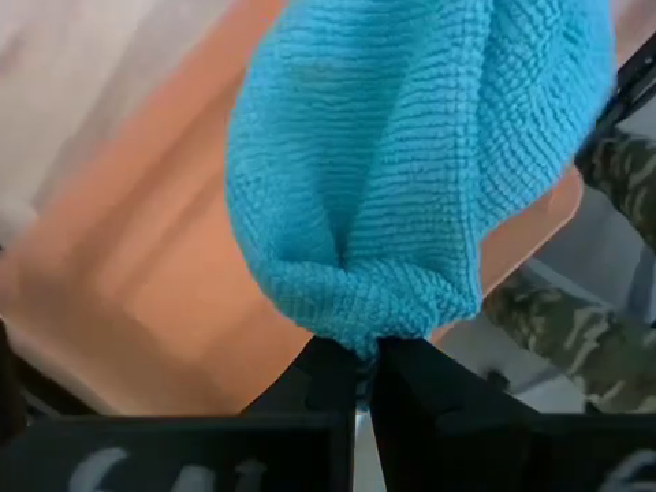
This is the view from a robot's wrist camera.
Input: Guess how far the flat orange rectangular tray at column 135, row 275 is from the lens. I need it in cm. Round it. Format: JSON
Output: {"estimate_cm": 28}
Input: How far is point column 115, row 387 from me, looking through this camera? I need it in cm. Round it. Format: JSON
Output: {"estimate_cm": 24}
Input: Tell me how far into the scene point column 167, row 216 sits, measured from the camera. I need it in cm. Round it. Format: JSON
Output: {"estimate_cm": 27}
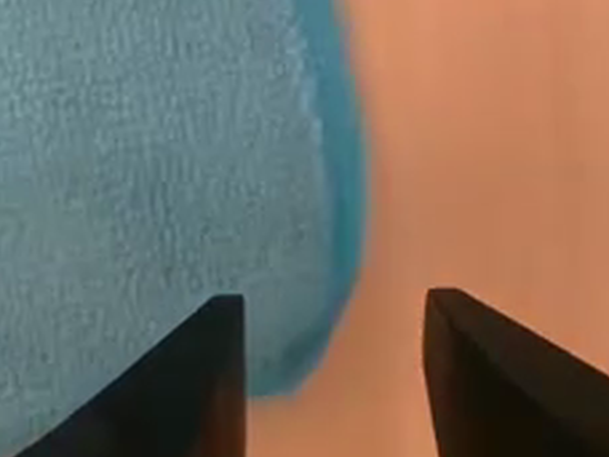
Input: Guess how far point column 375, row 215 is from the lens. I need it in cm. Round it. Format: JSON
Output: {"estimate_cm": 12}
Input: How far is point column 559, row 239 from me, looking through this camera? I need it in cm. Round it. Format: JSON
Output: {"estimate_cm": 12}
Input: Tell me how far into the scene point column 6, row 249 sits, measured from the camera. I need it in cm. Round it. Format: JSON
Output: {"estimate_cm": 12}
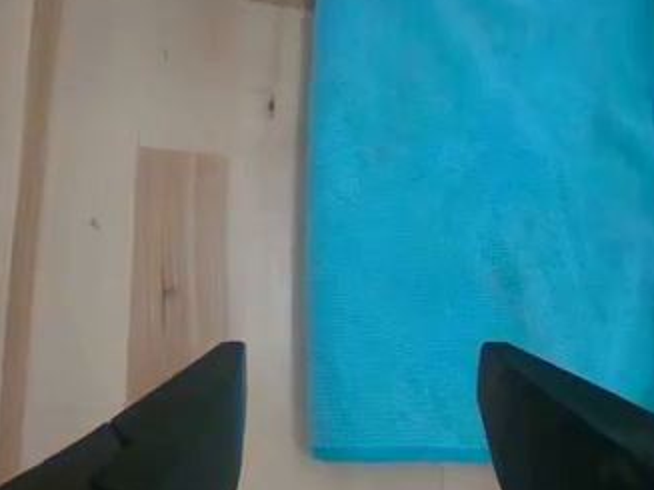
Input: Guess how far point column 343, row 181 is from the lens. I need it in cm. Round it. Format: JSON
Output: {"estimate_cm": 29}
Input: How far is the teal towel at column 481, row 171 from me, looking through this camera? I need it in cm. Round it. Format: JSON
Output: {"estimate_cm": 31}
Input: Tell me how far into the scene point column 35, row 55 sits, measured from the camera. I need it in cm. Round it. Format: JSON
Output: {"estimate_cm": 25}
